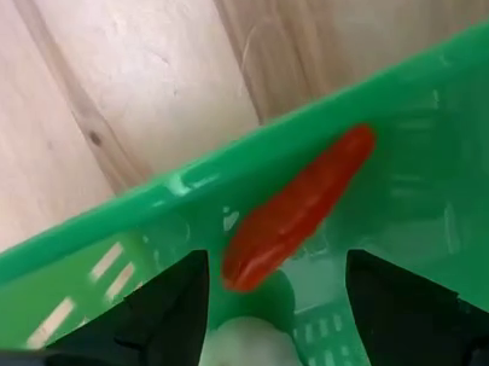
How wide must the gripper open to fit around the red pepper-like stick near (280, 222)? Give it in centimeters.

1.4 cm.

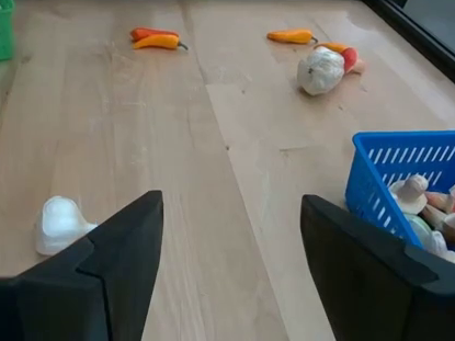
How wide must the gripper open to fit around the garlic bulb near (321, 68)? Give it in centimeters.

4.7 cm.

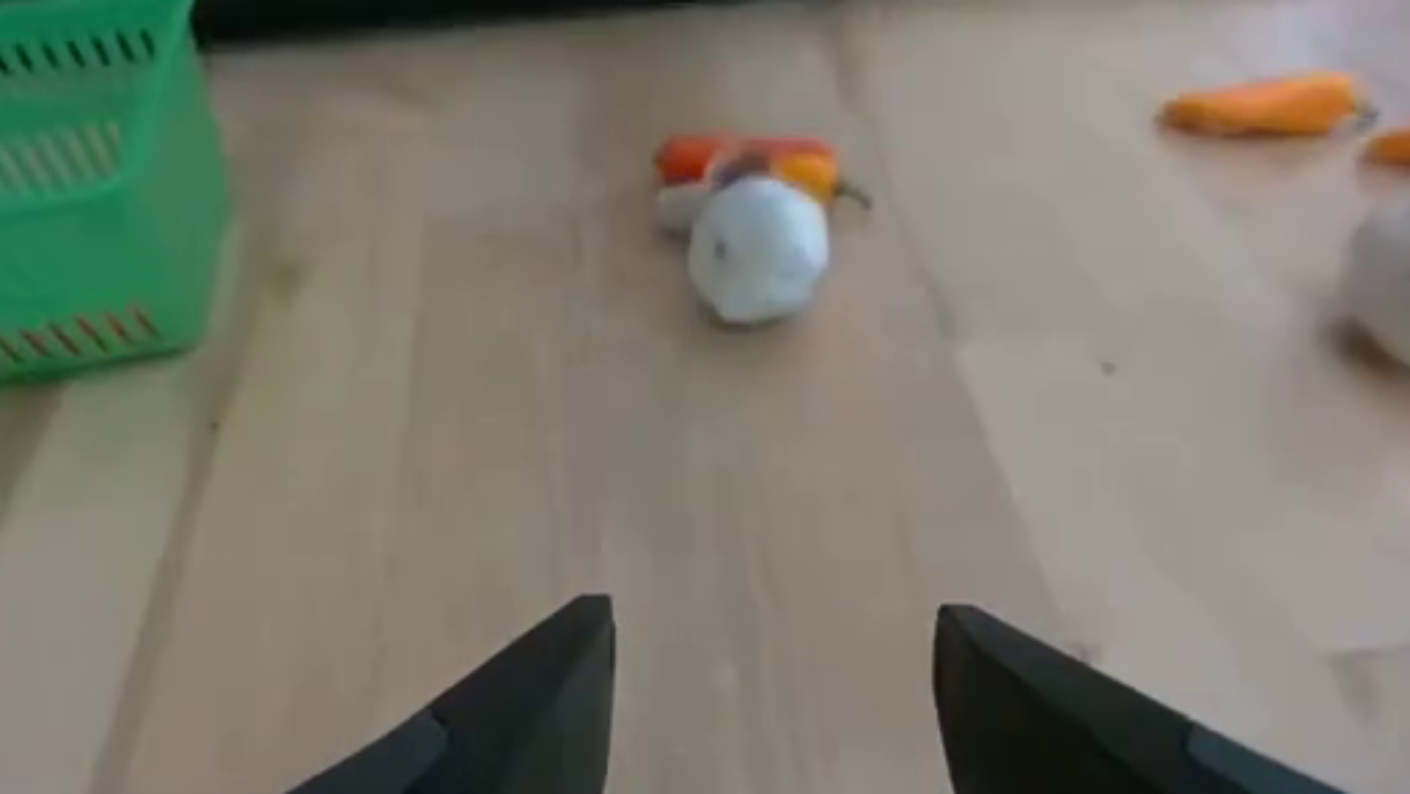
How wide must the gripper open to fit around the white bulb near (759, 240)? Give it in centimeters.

3.6 cm.

